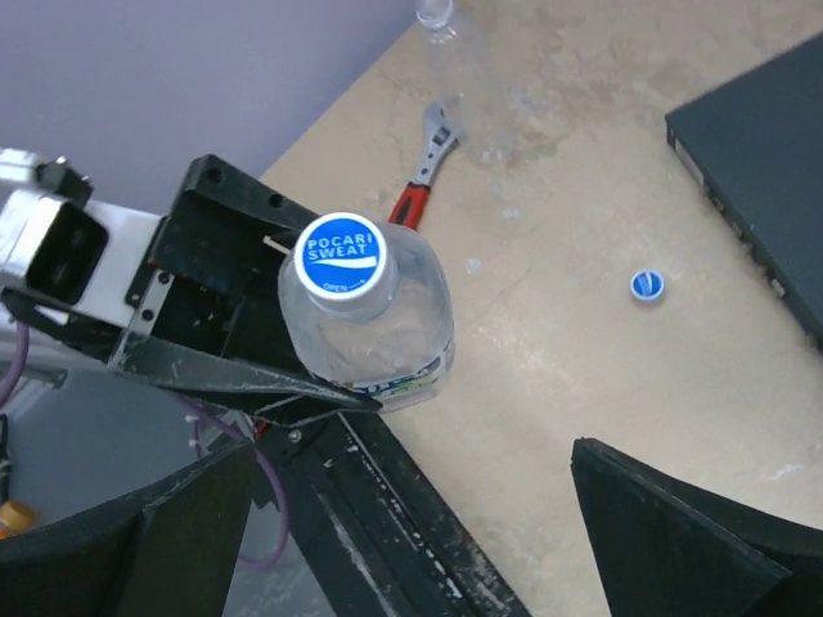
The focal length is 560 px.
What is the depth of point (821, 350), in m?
0.442
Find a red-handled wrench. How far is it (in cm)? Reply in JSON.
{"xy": [437, 142], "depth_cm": 66.6}
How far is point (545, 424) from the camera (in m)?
0.520
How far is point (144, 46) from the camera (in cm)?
61.1
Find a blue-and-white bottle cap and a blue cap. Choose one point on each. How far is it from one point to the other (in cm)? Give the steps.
Blue-and-white bottle cap: at (338, 256), depth ≈ 17.3 cm
Blue cap: at (650, 286), depth ≈ 50.9 cm
Difference across the image ≈ 23.4 cm
Depth difference = 50.9 - 17.3 = 33.6 cm
Distance = sqrt(difference across the image^2 + depth difference^2) = sqrt(23.4^2 + 33.6^2) = 40.9 cm
